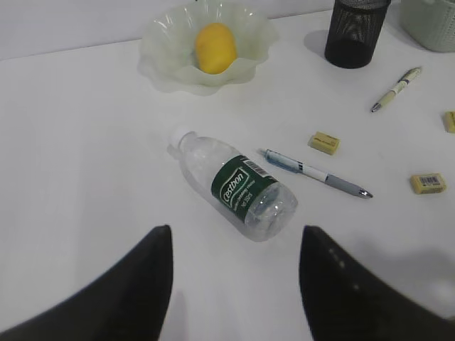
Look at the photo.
true width of the smooth yellow-orange mango at (215, 42) - 0.063 m.
the smooth yellow-orange mango at (215, 42) depth estimate - 0.538 m.
